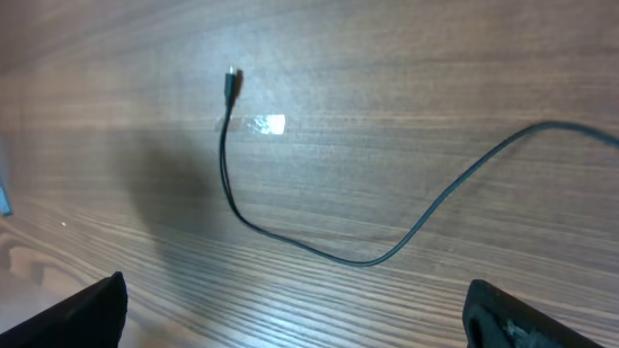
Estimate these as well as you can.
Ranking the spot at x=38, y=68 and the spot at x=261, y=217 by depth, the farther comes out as the spot at x=38, y=68.
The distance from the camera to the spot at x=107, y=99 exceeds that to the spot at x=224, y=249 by 92mm.
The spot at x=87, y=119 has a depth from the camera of 520mm.
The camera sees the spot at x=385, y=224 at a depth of 314mm.
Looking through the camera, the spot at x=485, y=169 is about 275mm away.
